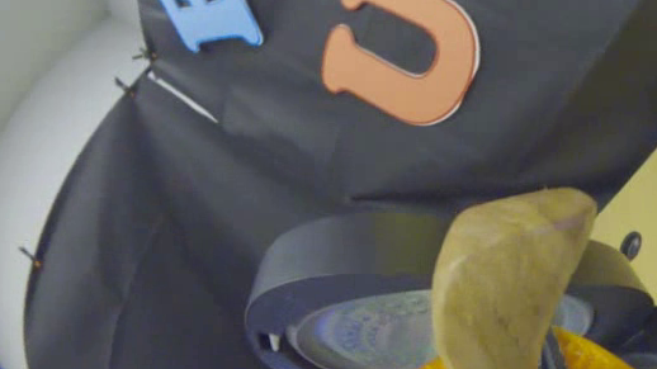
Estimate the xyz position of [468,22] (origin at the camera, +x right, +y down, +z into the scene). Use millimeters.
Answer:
(177, -259, 522)

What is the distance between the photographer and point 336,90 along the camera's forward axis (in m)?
0.679

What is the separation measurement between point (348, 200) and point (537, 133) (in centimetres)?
35.4

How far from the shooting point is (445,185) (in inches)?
26.65

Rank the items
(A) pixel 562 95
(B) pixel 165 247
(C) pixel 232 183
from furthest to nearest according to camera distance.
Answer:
(B) pixel 165 247
(C) pixel 232 183
(A) pixel 562 95

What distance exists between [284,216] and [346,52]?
1.208ft

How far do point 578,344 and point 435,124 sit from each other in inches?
22.15

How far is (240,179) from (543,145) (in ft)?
1.858

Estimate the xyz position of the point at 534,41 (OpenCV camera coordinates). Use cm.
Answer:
(26.9, -23.1, 49.8)

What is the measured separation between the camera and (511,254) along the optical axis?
3.07 inches

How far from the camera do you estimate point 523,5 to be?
0.475 m

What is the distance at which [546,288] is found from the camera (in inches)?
3.06

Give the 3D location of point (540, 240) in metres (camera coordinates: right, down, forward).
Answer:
(0.043, 0.013, 0.077)

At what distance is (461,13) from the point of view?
1.704 ft

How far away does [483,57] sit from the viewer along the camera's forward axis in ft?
1.779

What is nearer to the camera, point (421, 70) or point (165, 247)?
point (421, 70)

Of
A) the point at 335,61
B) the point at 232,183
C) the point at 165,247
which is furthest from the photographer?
the point at 165,247

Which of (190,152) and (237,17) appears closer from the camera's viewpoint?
(237,17)

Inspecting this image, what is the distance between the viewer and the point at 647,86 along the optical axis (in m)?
0.465

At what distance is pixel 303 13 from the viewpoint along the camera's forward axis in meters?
0.615

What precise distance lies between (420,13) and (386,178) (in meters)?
0.312

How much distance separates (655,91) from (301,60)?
0.561 m
